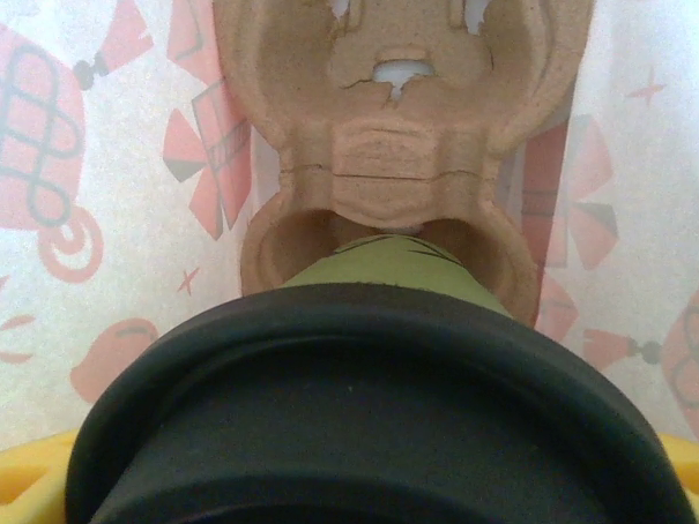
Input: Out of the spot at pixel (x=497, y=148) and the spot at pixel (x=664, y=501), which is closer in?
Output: The spot at pixel (x=664, y=501).
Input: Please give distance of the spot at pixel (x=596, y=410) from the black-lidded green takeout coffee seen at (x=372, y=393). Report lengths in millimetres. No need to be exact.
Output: 27 mm.
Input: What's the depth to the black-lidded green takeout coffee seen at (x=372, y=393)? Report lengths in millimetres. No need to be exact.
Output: 53 mm.
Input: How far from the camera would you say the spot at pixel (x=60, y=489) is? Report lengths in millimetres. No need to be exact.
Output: 62 mm.
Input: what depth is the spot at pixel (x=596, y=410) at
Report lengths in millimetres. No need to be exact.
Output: 54 mm.
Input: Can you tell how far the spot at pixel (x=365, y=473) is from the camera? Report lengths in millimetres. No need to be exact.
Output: 45 mm.
